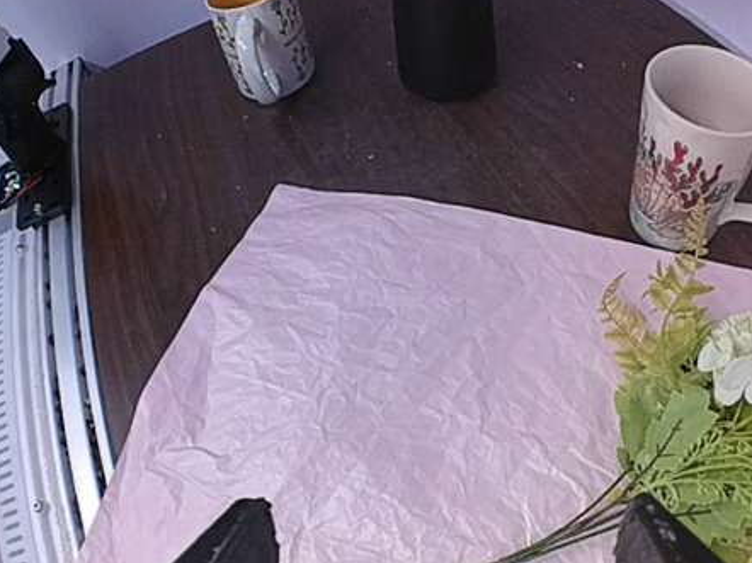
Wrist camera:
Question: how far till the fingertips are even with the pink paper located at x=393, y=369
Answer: 247mm

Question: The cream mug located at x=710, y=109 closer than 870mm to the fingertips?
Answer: yes

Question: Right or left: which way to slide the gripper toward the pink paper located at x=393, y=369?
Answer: left

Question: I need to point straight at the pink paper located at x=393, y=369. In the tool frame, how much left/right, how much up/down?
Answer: 30mm left, 158mm down

